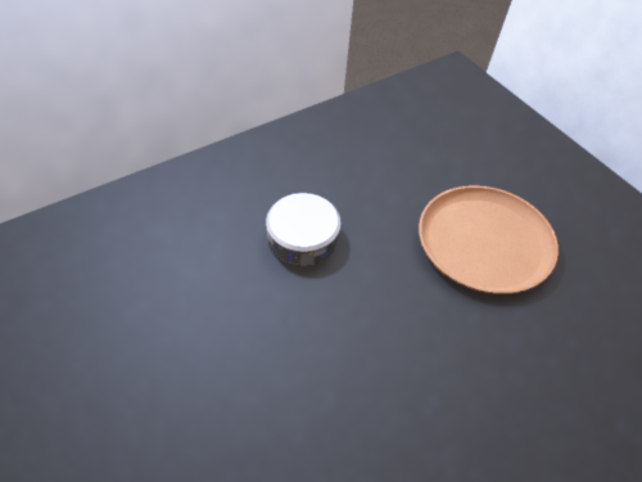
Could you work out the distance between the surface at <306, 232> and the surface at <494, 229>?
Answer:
23.0 cm.
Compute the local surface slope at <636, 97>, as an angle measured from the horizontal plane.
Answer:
90 deg.
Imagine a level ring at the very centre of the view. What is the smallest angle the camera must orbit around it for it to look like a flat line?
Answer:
52 deg.
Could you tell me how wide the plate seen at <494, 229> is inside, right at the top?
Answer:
15.0 cm.
